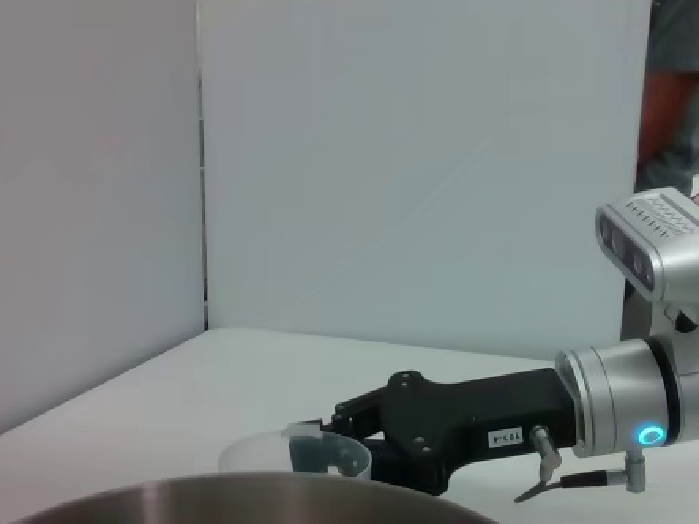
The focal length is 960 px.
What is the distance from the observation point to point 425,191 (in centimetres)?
85.6

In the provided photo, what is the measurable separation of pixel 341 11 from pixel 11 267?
1.182 ft

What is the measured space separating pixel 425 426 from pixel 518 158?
408 millimetres

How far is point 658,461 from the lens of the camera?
620 millimetres

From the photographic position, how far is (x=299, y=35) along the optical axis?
0.863m

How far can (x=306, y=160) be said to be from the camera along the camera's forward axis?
2.898 feet

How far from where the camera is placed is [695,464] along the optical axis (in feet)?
2.025

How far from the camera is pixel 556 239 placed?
2.724ft

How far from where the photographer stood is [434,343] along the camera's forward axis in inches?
34.66

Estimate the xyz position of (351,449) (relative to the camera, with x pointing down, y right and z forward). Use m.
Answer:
(0.092, 0.001, 0.469)

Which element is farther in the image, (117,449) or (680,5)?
(680,5)

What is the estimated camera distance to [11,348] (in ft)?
2.225

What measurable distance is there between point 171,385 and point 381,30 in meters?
0.350

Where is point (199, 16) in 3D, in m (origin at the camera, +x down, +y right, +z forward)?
(-0.220, -0.134, 0.886)

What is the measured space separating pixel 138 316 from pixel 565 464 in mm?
391

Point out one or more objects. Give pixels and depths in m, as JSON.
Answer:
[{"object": "cup", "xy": [276, 445], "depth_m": 0.481}, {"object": "person", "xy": [695, 38], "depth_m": 1.436}]

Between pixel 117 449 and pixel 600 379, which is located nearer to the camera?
pixel 600 379

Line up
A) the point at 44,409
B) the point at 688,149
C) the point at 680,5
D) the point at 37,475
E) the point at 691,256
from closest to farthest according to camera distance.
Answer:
the point at 691,256 → the point at 37,475 → the point at 44,409 → the point at 680,5 → the point at 688,149
